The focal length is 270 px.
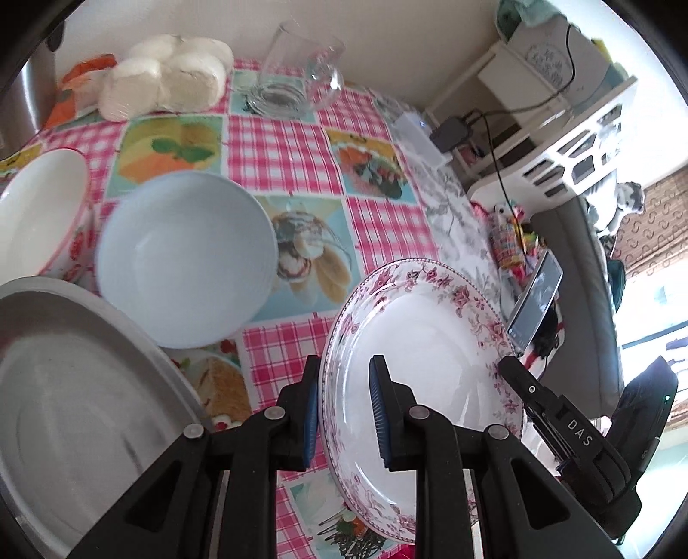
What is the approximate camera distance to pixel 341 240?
9.90 inches

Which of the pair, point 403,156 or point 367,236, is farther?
point 403,156

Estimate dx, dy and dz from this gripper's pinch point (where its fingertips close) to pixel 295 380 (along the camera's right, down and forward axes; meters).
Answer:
(-0.036, 0.030, 0.063)

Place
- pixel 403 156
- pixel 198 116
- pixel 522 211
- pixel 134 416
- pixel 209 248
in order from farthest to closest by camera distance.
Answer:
1. pixel 522 211
2. pixel 403 156
3. pixel 198 116
4. pixel 209 248
5. pixel 134 416

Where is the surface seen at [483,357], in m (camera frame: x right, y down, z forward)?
(0.120, 0.052, 0.197)

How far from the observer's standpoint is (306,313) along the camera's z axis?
8.39 inches

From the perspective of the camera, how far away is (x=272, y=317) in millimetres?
199

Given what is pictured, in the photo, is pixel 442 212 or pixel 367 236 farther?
pixel 442 212

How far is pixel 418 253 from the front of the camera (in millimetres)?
302

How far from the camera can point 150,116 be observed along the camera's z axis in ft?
0.589

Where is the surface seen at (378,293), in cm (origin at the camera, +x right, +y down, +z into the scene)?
(2.2, -0.1, 16.0)

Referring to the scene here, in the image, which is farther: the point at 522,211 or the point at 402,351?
the point at 522,211

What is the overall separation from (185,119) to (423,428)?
0.331 metres

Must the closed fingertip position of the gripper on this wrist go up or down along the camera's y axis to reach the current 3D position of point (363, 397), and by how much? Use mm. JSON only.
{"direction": "down", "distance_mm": 26}

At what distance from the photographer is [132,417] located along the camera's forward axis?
10.4cm

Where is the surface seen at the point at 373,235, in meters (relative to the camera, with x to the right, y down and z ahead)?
(0.033, -0.064, 0.275)

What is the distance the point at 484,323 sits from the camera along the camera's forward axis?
195 mm

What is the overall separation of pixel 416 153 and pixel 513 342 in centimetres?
34.4

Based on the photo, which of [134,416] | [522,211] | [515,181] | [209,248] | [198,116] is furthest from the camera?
[522,211]

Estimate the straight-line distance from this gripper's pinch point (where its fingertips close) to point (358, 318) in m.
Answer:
0.033

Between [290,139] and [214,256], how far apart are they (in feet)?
0.605

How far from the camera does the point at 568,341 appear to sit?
55.4cm

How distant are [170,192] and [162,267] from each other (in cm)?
5.1

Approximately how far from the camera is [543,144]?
0.282 m

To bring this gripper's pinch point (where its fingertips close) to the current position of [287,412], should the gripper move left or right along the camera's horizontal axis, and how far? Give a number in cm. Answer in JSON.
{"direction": "left", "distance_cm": 1.8}

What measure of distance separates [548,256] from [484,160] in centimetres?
23.7

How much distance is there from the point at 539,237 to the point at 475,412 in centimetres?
69.4
